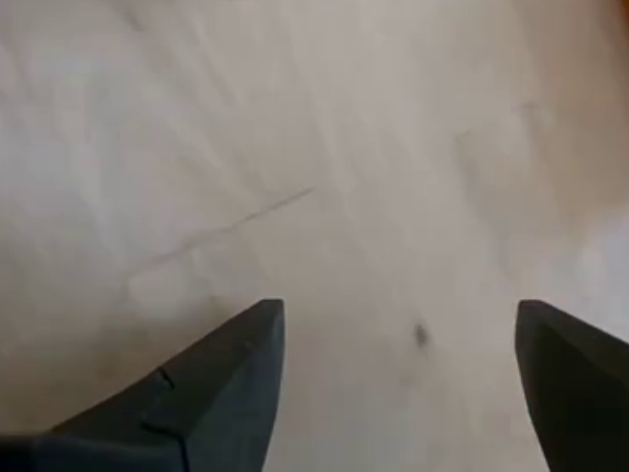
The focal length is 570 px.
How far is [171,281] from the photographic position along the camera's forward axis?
4.47 inches

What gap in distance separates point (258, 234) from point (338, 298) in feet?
0.081

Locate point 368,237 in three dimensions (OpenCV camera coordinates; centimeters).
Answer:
(1.3, 0.0, 13.8)

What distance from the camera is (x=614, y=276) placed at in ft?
0.613

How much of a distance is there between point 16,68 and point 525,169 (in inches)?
5.34

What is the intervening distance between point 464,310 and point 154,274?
0.272ft

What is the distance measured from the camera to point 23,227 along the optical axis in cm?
10.2

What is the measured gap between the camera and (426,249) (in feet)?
0.481

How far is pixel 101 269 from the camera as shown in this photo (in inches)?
4.23

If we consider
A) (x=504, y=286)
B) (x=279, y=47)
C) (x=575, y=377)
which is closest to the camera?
(x=575, y=377)

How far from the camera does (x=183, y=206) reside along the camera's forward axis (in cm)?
11.6

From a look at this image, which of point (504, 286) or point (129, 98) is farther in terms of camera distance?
point (504, 286)

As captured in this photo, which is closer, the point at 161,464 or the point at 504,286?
the point at 161,464

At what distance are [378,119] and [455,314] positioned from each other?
0.055 m

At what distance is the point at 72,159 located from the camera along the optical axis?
10.6 cm

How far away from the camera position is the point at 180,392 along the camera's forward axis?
7.0cm

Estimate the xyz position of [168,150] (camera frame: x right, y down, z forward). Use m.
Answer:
(-0.029, -0.017, 0.116)

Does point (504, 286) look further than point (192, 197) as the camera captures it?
Yes

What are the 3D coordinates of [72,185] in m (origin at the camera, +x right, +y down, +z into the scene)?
(-0.044, -0.009, 0.106)

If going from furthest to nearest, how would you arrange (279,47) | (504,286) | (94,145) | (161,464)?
(504,286) > (279,47) > (94,145) > (161,464)

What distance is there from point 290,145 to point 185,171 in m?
0.025

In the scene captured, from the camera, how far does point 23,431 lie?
99 millimetres
